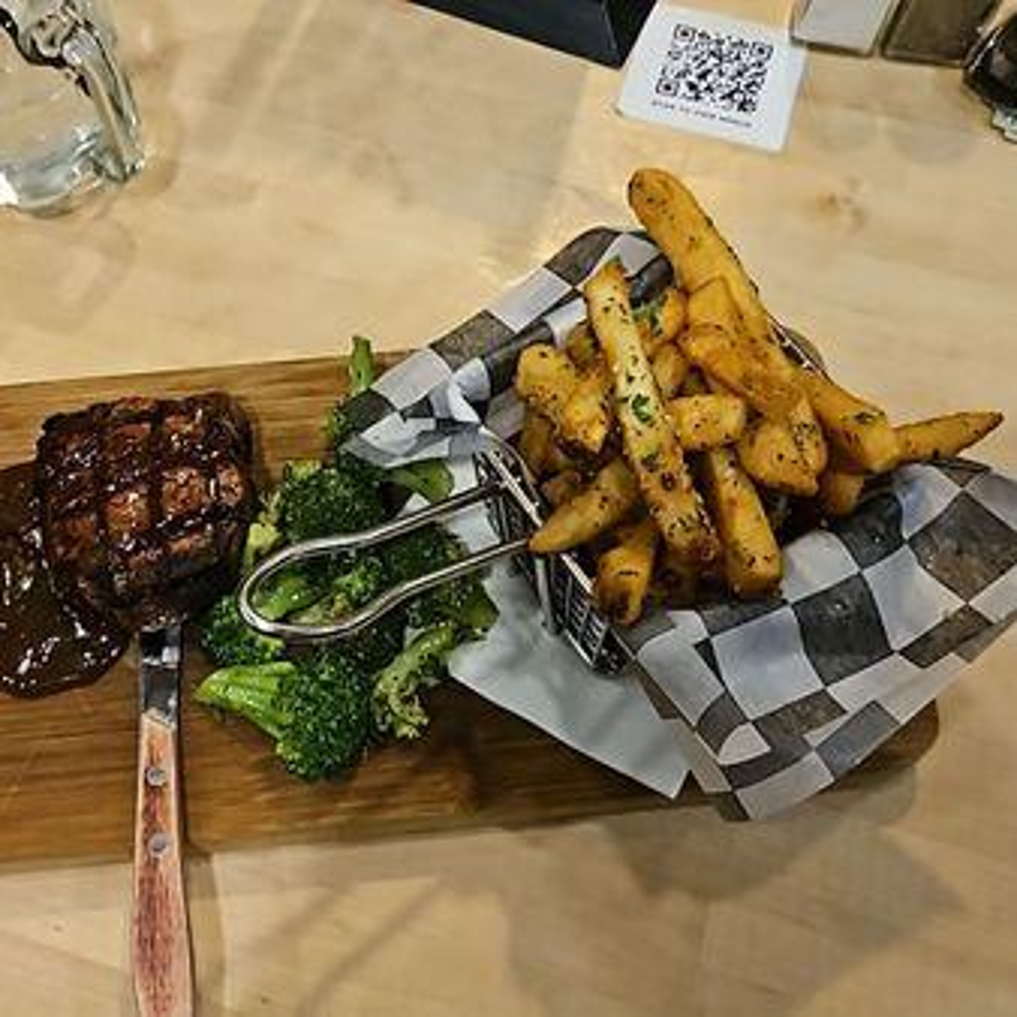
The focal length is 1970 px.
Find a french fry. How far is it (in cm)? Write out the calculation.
Pixel: (648, 422)
Edges: (597, 272), (693, 561)
Size in the image = sqrt((693 - 597)**2 + (561 - 272)**2) = 305 px
True size ~ 8.5 cm
Distance = focal length * true size / size in the image = 1970 * 8.5 / 305 = 54.9 cm
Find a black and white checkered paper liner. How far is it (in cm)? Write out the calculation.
Pixel: (828, 597)
Edges: (401, 362), (961, 669)
Size in the image = sqrt((961 - 401)**2 + (669 - 362)**2) = 639 px
True size ~ 18.4 cm
Distance = focal length * true size / size in the image = 1970 * 18.4 / 639 = 56.7 cm
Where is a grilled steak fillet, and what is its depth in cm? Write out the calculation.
Pixel: (145, 503)
Edges: (109, 609), (188, 398)
Size in the image = sqrt((188 - 109)**2 + (609 - 398)**2) = 225 px
True size ~ 7.4 cm
Distance = focal length * true size / size in the image = 1970 * 7.4 / 225 = 64.8 cm
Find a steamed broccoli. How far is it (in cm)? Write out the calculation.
Pixel: (299, 711)
Edges: (209, 675), (368, 741)
Size in the image = sqrt((368 - 209)**2 + (741 - 675)**2) = 172 px
True size ~ 5.4 cm
Distance = focal length * true size / size in the image = 1970 * 5.4 / 172 = 61.8 cm
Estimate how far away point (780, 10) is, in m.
0.816
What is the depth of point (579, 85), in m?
0.802
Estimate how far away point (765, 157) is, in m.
0.778
